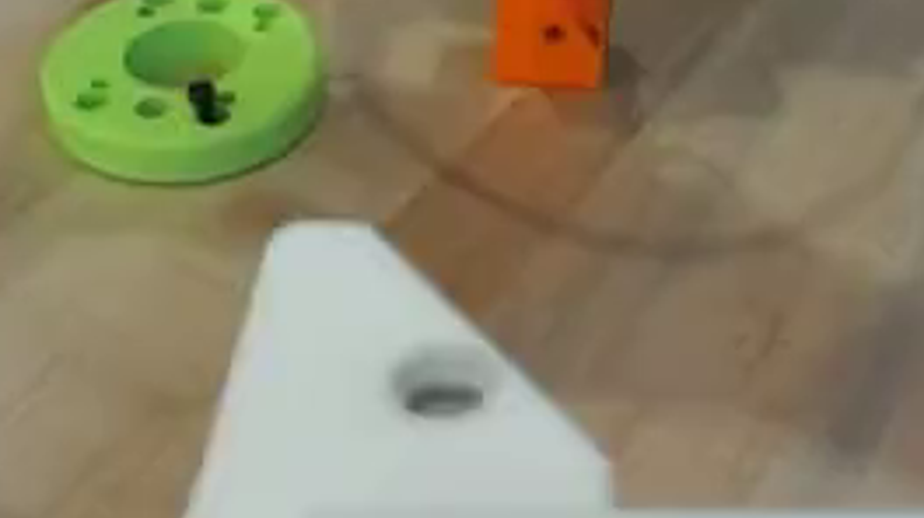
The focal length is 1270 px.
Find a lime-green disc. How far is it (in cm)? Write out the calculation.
Location: (159, 117)
Edges: (40, 82), (323, 82)
Size in pixels = 323 - 40 = 283 px
Real size ≈ 8.7 cm
Distance = focal length × real size / size in pixels = 1270 × 8.7 / 283 = 39.0 cm
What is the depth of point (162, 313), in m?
0.357
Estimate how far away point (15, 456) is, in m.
0.317
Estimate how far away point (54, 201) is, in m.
0.386
